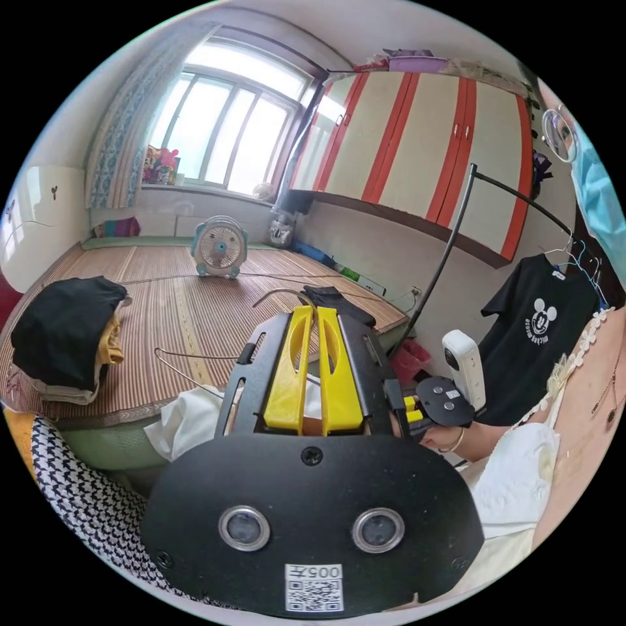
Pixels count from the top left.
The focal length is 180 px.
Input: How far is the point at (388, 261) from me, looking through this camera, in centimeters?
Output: About 178.6 cm.
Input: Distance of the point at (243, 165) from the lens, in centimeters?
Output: It's about 183.9 cm away.
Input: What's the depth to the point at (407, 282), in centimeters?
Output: Roughly 169.0 cm from the viewpoint.
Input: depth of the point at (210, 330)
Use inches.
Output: The depth is 24.8 in.
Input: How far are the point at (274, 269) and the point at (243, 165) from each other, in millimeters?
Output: It comes to 1796 mm.
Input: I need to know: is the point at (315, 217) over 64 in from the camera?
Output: yes
